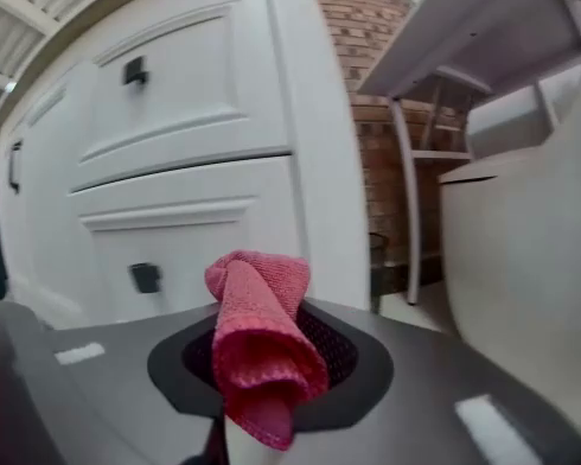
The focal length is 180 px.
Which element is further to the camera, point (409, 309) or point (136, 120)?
point (409, 309)

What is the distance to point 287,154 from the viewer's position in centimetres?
13.8

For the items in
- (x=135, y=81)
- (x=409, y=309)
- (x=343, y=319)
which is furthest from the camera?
(x=409, y=309)

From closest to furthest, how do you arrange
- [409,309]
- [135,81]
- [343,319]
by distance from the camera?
[343,319]
[135,81]
[409,309]

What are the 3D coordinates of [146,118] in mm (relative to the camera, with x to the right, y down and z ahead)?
(-145, -112, 126)

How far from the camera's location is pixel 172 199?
13.9cm

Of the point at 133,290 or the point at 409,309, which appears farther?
the point at 409,309

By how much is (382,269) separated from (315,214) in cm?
47.9

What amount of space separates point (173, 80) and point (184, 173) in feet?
0.341

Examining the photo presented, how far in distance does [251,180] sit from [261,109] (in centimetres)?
6.2

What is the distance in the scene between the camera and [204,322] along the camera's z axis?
7.4cm

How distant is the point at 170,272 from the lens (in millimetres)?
154

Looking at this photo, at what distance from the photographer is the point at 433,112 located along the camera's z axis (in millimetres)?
404

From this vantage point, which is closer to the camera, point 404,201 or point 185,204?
point 185,204

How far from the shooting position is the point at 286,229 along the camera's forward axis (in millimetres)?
146

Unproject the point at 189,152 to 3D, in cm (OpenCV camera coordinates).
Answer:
(-8.9, -6.9, 13.3)

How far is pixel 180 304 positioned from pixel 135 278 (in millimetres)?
56

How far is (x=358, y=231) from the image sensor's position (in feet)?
0.483

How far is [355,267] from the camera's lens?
0.501ft

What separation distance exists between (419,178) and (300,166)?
72.0 cm

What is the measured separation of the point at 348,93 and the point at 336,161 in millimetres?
655

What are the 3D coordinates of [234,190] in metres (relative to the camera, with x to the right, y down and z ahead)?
(-0.046, -0.034, 0.139)

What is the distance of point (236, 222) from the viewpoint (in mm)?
145
